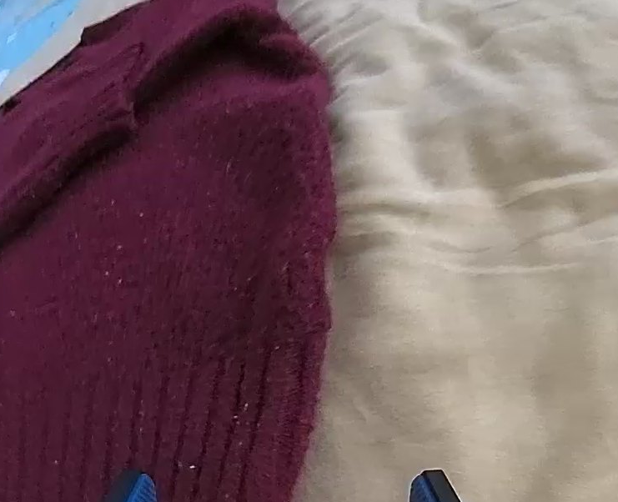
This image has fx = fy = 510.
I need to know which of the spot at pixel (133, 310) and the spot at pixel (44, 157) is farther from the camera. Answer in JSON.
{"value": "spot at pixel (44, 157)"}

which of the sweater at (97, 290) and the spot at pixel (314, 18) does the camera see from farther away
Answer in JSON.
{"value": "spot at pixel (314, 18)"}

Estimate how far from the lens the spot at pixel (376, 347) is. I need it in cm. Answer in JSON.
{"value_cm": 16.5}

